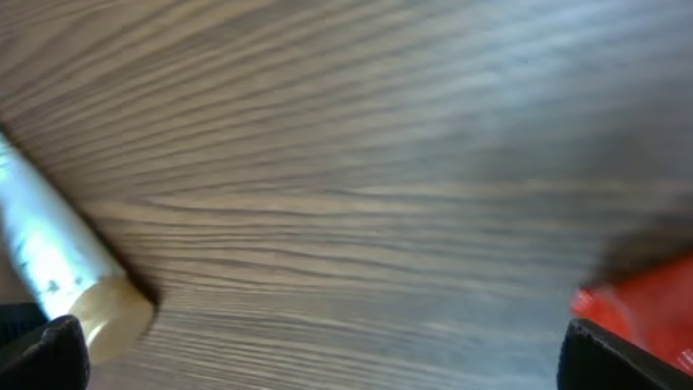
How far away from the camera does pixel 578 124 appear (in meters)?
0.211

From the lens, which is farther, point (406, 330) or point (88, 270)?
point (88, 270)

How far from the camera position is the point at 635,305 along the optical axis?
0.668 ft

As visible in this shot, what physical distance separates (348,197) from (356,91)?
0.053m

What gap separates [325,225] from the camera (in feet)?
0.880

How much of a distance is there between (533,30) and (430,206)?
8.8 cm

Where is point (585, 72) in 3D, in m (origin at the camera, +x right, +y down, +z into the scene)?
(0.095, -0.049, 0.206)

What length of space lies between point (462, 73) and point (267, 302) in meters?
0.164

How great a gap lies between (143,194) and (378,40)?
0.178 metres

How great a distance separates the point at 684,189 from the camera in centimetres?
20.2

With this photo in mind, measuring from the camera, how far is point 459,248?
0.795 feet

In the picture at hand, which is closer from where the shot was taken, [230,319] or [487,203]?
[487,203]

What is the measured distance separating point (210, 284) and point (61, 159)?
0.142 m

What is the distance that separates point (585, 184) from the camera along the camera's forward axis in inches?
8.46

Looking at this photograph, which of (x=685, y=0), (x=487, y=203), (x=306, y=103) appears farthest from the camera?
(x=306, y=103)

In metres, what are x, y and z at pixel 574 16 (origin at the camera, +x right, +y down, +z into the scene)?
(0.090, -0.071, 0.203)

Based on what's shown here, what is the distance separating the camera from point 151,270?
327mm

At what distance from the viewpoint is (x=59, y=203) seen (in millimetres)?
336

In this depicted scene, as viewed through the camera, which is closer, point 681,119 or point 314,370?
point 681,119

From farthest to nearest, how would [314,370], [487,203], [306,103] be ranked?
[314,370]
[306,103]
[487,203]

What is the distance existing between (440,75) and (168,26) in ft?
0.522

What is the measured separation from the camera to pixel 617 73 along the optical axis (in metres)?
0.202

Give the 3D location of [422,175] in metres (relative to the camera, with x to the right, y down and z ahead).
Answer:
(0.035, -0.010, 0.242)
